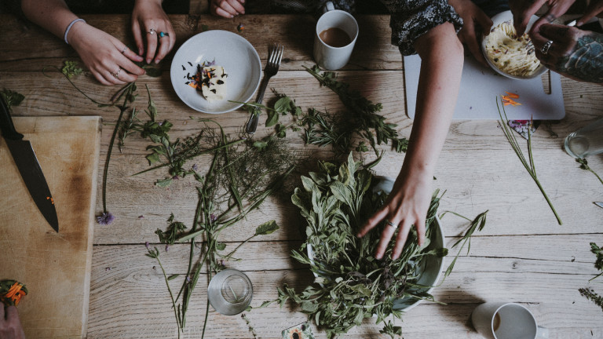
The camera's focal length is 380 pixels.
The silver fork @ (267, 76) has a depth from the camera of 77.5 centimetres.
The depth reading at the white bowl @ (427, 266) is 68.5 centimetres.
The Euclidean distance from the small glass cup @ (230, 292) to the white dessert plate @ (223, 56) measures 46.1 centimetres.
